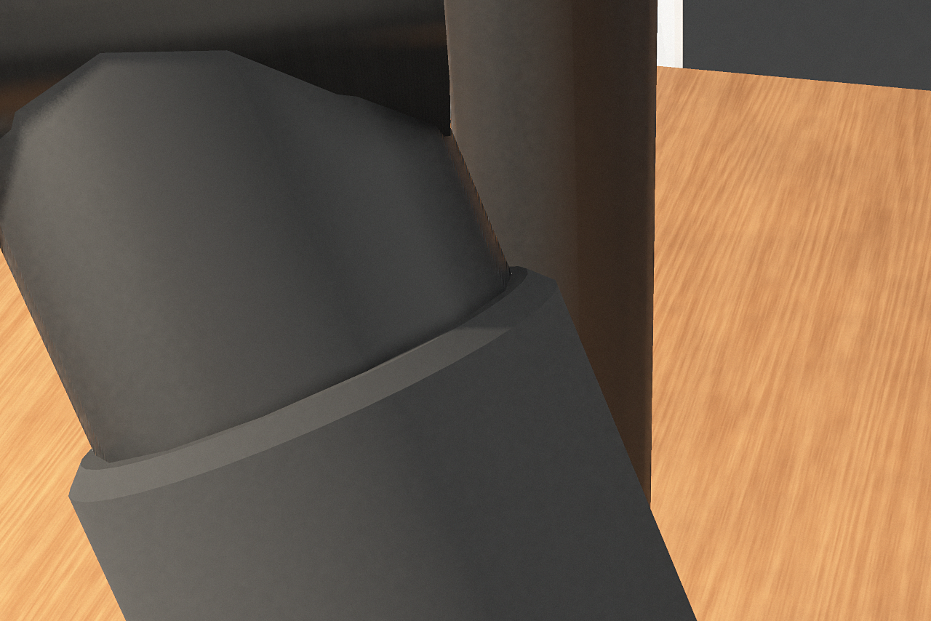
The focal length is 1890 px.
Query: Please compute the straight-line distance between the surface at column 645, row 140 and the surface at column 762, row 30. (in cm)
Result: 241.5cm.
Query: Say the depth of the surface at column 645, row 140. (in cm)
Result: 54.3cm.
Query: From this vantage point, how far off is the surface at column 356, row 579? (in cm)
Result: 22.1cm.
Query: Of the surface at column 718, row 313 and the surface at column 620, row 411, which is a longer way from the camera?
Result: The surface at column 718, row 313.
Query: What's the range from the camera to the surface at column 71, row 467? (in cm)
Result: 112.9cm.
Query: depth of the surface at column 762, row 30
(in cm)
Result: 289.3cm.
